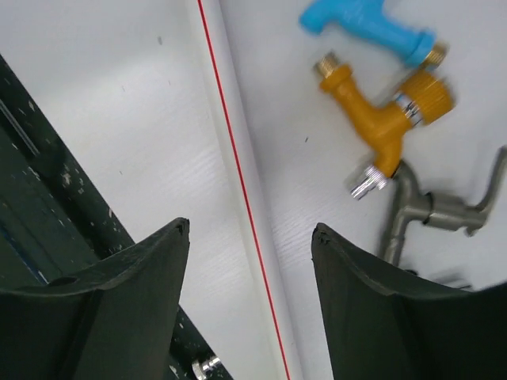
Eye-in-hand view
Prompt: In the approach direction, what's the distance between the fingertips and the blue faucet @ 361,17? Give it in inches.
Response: 6.1 in more.

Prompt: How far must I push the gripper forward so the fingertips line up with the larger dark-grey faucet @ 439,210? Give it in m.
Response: 0.062 m or so.

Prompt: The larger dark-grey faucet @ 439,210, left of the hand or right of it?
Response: Looks like right.

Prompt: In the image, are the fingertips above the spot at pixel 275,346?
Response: Yes.

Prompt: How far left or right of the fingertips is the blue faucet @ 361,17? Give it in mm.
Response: 79 mm right, roughly.

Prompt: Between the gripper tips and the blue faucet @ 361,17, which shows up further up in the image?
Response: In the image, the blue faucet @ 361,17 appears further up.

